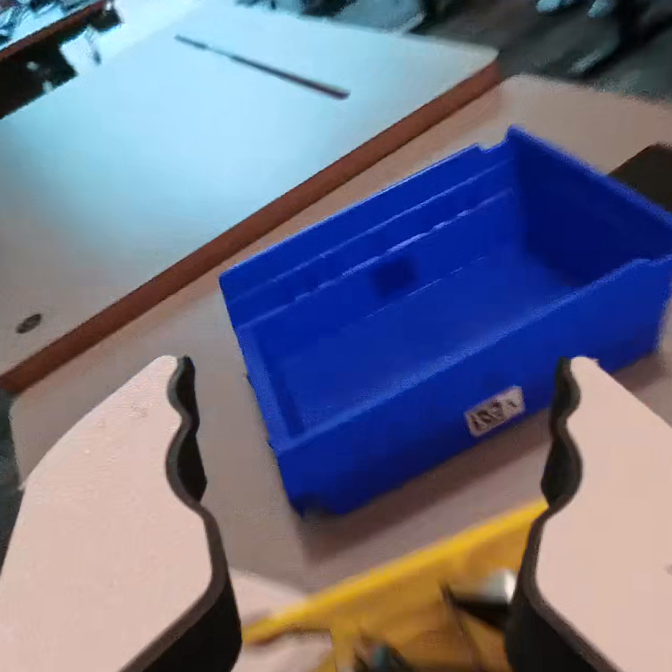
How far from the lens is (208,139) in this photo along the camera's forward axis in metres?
0.968

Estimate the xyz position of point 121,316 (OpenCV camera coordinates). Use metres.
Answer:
(-0.249, -0.016, 0.706)

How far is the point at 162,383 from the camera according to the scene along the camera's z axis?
114 millimetres

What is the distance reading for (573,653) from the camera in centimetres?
6.1

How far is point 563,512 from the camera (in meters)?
0.080

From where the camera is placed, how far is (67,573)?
74 millimetres

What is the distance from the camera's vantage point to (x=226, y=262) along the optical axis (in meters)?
0.718

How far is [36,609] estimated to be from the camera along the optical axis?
6.9 cm

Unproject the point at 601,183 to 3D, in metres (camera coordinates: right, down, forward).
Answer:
(0.187, -0.103, 0.405)

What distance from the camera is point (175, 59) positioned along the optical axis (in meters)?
1.422

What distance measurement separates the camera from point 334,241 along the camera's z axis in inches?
19.89

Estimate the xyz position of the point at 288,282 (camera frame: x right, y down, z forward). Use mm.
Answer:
(-39, -42, 511)
